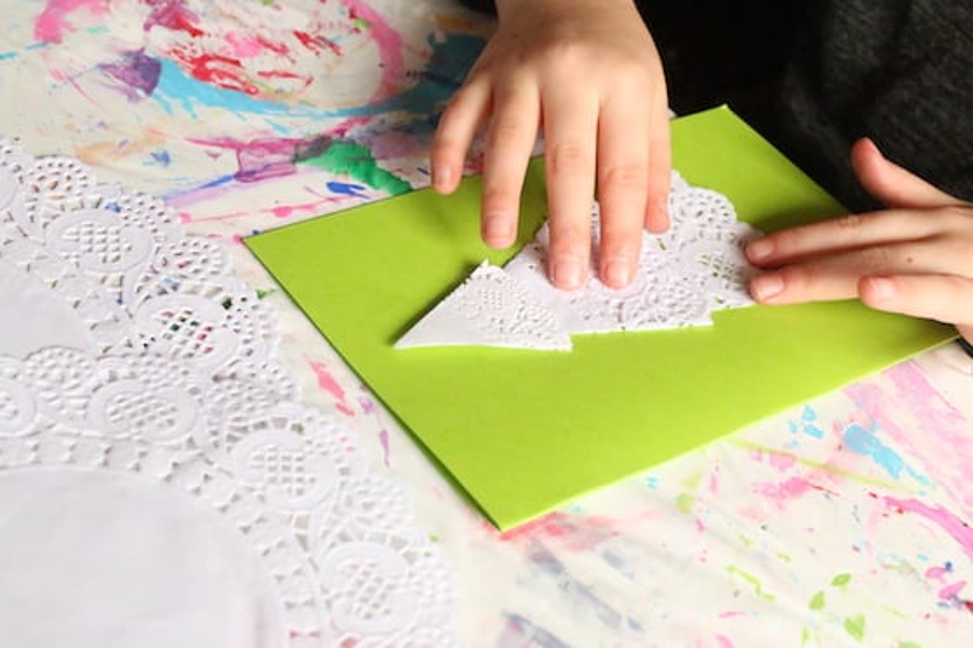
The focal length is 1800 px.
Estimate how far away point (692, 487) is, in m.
0.49
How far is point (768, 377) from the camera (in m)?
0.52
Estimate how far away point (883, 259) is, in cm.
55.8
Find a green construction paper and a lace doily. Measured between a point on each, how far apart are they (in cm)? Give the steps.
Green construction paper: at (602, 379), depth: about 50.9 cm
Lace doily: at (598, 308), depth: about 53.1 cm
Offset across the image: about 2.0 cm
Depth offset = 53.1 - 50.9 = 2.2 cm
Total distance = sqrt(offset across the image^2 + depth offset^2) = sqrt(2.0^2 + 2.2^2) = 3.0 cm
